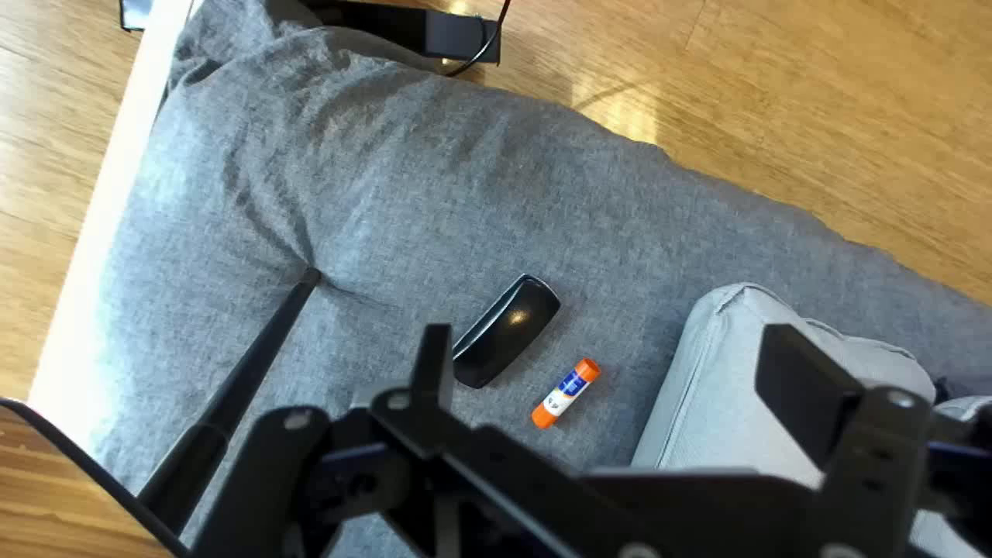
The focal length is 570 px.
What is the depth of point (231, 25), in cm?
70.2
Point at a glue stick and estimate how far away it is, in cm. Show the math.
Location: (583, 374)
Edge pixels: (535, 424), (595, 362)
Apparent size = √((595 - 535)² + (424 - 362)²) = 86 px
Physical size ≈ 10.9 cm
Distance from the camera = focal length × physical size / apparent size = 570 × 10.9 / 86 = 72.2 cm
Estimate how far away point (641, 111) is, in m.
1.196
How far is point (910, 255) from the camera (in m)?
1.326
